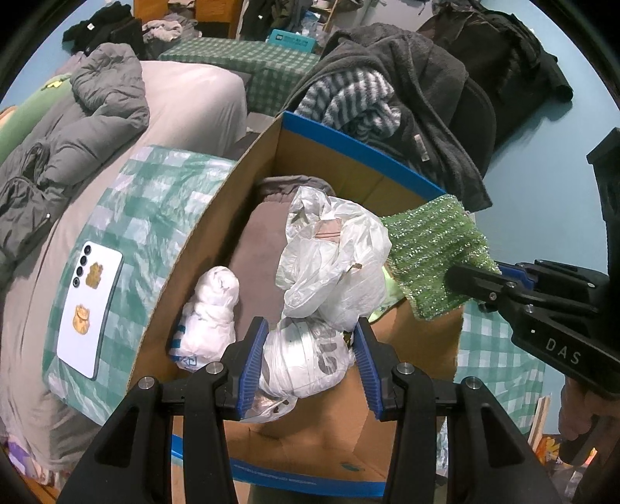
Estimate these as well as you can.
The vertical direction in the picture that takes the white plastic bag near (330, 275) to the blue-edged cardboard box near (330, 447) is down.
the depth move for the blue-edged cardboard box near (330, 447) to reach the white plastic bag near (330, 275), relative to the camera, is closer
